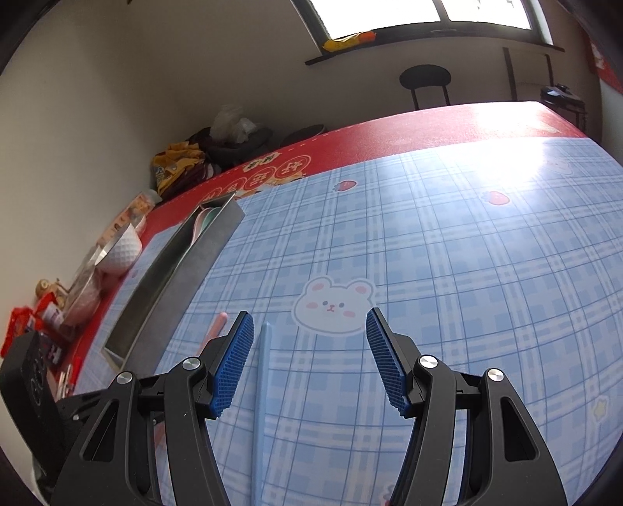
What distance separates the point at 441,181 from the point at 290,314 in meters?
0.21

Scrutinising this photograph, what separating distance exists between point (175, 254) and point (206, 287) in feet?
0.35

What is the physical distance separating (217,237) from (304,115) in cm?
103.6

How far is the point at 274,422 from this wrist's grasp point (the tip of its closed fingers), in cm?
7.5

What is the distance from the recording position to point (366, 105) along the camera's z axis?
3.167 ft

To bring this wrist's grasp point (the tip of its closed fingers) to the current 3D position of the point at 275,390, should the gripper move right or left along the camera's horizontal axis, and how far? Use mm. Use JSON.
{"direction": "left", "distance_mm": 23}

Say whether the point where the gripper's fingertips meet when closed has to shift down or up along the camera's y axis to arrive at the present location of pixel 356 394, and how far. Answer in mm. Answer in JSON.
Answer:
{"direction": "down", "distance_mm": 45}

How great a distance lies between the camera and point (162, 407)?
0.205 feet

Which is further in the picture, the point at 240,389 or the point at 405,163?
the point at 405,163

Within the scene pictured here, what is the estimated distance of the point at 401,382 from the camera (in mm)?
70

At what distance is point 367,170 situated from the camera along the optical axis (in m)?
0.29

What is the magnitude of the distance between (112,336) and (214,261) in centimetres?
17.9

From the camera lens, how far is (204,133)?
102.9 centimetres

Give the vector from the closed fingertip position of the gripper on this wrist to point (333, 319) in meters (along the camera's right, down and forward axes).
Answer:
(0.018, 0.008, 0.041)

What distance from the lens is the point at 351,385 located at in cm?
13.2

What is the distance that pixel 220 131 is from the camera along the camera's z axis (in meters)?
0.97

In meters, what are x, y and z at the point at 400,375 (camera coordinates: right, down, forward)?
(0.032, 0.040, 0.072)

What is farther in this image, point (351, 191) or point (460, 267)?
point (351, 191)

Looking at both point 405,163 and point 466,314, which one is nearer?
point 466,314

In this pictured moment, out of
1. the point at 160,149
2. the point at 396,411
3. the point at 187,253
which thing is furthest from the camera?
the point at 160,149

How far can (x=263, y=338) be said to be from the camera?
0.580ft

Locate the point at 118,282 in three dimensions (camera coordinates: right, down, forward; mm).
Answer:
(-456, 56, 449)

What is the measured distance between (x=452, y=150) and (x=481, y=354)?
0.865 feet

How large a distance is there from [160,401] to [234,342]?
41 millimetres

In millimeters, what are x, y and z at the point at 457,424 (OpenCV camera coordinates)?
(81, 89, 87)

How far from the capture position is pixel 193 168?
827 mm

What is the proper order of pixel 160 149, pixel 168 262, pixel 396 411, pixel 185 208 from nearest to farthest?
pixel 396 411 → pixel 168 262 → pixel 185 208 → pixel 160 149
